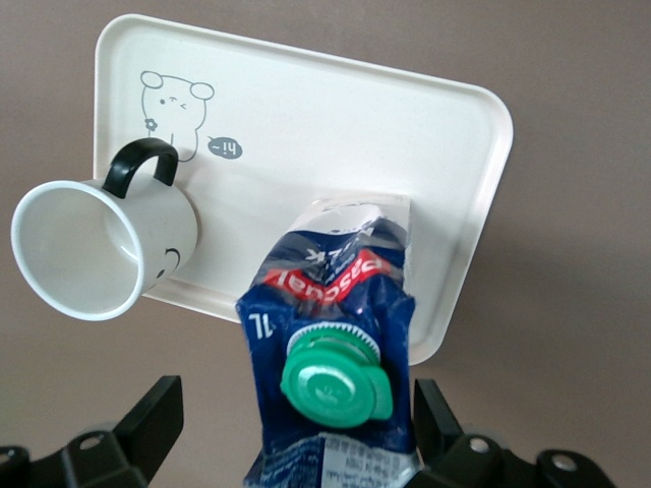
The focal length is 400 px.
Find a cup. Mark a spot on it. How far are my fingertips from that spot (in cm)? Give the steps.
Where the fingertips would meet: pixel (302, 388), depth ≈ 16.4 cm
Cup: pixel (94, 244), depth ≈ 30.8 cm
Ahead = object depth − fingertip depth = 30.8 − 16.4 = 14.4 cm
Right of the fingertips ≈ -17.4 cm
Down from the fingertips ≈ -6.1 cm
Straight-line distance = √(ahead² + right² + down²) = √(14.4² + (-17.4)² + (-6.1)²) = 23.4 cm
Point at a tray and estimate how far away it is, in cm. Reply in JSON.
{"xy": [277, 127], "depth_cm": 29.6}
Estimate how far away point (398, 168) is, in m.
0.29
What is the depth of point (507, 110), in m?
0.26
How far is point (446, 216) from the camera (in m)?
0.29
